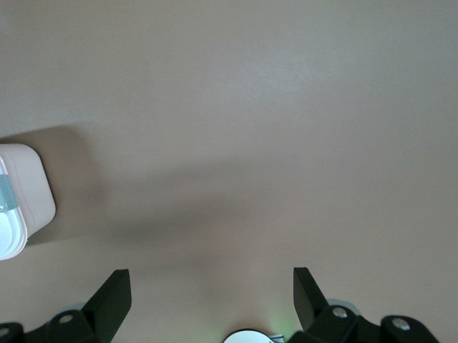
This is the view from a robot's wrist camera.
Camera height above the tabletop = 609 mm
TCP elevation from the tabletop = 461 mm
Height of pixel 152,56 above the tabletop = 0 mm
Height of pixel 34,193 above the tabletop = 81 mm
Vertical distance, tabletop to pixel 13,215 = 171 mm
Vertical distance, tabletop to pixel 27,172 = 79 mm
